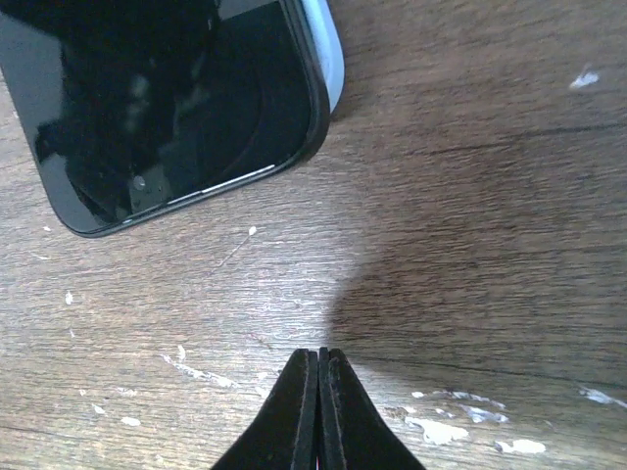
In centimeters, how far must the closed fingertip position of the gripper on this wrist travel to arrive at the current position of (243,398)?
3.9

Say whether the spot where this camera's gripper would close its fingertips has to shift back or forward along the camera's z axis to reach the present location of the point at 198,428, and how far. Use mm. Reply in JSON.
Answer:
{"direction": "forward", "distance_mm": 37}

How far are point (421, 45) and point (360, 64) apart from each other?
0.01 m

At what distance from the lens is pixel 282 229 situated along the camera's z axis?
3.92 inches

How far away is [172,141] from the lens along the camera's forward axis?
0.08 m

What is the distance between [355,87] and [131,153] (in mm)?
52

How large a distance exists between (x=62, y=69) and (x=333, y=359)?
0.09m

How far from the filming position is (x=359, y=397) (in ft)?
0.22

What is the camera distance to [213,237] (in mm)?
108

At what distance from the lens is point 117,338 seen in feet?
0.44

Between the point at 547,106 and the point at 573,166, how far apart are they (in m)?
0.01

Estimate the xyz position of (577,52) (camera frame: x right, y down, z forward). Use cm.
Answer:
(4.9, -3.3, 6.9)

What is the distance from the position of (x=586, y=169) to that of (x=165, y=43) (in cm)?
8.8

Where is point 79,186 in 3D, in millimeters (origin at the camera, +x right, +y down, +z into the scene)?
(-58, -12, 95)

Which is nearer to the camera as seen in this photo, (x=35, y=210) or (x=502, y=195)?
(x=502, y=195)

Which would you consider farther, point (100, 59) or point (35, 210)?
point (35, 210)

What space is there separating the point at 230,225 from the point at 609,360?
94 millimetres

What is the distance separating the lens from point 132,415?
0.466 ft

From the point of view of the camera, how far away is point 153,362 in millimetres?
130

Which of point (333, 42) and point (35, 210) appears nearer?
point (333, 42)

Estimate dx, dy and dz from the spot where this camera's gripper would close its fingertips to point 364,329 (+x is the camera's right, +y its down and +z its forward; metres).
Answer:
(0.012, -0.010, 0.004)

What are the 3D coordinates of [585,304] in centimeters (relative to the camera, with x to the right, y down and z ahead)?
(5.8, 1.5, 8.0)

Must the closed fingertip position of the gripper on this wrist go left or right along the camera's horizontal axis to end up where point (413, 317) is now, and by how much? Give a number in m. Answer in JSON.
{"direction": "right", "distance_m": 0.024}

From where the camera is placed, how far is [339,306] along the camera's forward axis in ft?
0.33

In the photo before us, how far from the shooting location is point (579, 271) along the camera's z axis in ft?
0.26
